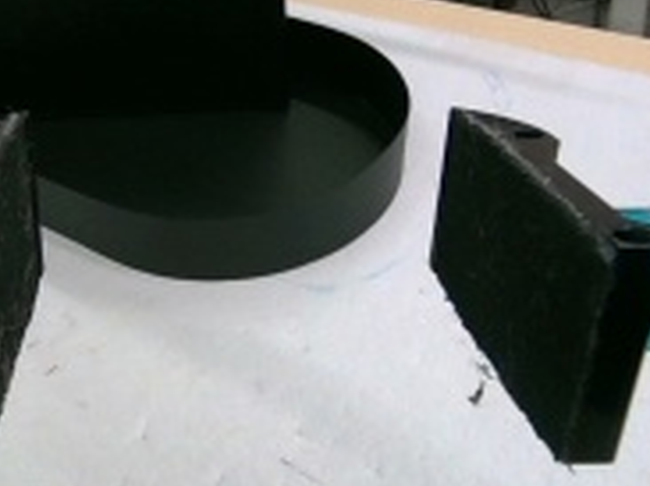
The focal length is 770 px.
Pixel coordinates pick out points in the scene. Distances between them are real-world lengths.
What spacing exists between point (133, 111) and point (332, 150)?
0.325 feet

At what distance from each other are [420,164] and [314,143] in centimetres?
4.7

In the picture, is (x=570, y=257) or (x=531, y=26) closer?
(x=570, y=257)

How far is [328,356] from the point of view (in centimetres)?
25.9

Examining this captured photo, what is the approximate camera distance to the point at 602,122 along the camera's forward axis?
1.184 ft

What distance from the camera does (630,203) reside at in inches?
12.52

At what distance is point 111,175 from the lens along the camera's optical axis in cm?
33.0

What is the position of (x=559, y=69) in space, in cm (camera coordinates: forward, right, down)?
(39.4, 10.9, -8.4)

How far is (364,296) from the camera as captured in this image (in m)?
0.279

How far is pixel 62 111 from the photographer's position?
360 mm

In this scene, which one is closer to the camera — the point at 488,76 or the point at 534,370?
the point at 534,370

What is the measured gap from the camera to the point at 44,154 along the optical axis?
0.343 metres

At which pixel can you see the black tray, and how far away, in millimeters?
(349,143), 347 millimeters

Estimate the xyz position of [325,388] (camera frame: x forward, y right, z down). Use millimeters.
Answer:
(249, -1, 45)

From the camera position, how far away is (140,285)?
28.0 centimetres

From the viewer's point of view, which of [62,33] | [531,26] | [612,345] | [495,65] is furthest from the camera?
[531,26]

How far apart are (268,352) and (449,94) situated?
0.178m
